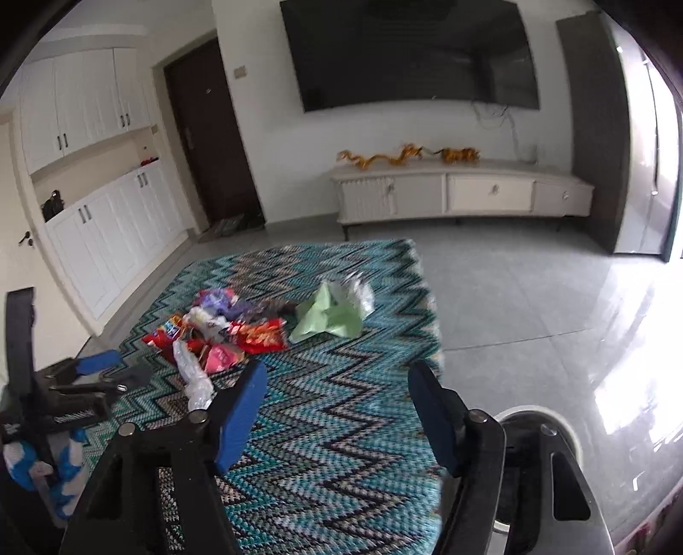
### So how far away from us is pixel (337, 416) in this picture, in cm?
24.7 centimetres

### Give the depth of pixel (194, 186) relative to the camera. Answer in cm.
230.7 centimetres

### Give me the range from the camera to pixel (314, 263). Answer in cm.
49.0 centimetres

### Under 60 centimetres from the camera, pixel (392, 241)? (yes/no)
yes

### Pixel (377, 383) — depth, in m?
0.269 metres

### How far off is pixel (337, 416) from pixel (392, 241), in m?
0.352 metres

